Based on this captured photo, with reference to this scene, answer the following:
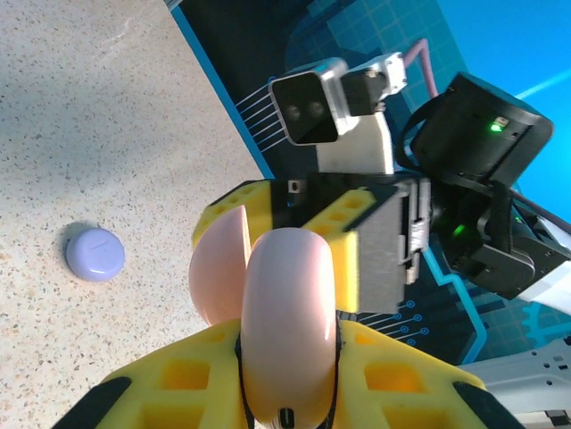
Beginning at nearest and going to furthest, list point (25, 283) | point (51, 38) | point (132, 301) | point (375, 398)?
point (375, 398)
point (25, 283)
point (132, 301)
point (51, 38)

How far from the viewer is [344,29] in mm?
631

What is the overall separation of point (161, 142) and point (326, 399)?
0.454 m

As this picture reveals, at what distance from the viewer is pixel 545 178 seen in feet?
1.777

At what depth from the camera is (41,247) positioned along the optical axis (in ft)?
0.923

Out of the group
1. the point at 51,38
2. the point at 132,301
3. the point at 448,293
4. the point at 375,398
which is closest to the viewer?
the point at 375,398

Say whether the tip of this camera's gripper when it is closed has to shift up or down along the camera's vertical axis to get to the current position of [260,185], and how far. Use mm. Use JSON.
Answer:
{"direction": "up", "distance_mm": 52}

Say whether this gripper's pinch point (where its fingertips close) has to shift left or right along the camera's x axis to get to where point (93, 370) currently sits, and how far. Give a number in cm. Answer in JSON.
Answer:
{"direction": "left", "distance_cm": 15.6}

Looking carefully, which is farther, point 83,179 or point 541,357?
point 541,357

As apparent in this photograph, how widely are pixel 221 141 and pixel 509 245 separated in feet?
1.576

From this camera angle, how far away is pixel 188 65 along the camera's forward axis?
618mm

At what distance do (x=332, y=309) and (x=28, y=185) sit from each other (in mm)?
320

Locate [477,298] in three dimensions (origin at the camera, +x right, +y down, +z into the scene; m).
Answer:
(0.398, 0.175, 0.712)

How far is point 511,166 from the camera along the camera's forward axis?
226mm

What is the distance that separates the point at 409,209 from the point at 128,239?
0.956 ft

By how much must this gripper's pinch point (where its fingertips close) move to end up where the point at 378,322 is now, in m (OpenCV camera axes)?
(0.212, 0.213, 0.700)

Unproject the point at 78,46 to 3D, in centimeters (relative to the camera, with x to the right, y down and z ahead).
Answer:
(-24.6, -19.8, 40.7)

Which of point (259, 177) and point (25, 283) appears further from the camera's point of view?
point (259, 177)

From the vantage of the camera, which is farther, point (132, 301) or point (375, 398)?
point (132, 301)

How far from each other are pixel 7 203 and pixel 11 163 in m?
0.038

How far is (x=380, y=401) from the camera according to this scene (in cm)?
6.1

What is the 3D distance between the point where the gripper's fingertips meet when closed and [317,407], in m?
0.026

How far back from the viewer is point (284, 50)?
0.674 meters

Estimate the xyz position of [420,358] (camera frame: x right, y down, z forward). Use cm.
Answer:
(2.8, 3.0, 7.2)

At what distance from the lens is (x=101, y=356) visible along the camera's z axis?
0.939ft

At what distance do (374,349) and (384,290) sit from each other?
83mm

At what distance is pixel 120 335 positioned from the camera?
0.308m
